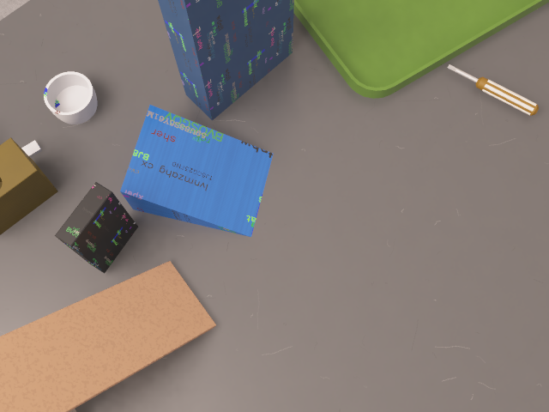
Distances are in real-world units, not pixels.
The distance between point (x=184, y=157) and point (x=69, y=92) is 6.8 inches.
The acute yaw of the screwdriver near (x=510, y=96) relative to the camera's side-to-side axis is 32°.
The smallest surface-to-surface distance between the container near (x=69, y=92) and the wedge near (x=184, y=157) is 3.0 inches.
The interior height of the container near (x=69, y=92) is 0.9 inches.
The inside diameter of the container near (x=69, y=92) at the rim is 1.9 inches.
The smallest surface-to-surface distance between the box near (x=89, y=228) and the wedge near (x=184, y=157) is 0.5 inches.
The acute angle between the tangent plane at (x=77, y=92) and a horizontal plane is 0°.
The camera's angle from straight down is 19°.
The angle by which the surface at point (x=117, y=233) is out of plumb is 0°.
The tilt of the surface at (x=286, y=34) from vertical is 0°.
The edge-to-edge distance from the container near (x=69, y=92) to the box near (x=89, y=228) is 4.9 inches.
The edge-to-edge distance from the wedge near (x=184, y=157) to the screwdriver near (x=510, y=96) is 8.9 inches.
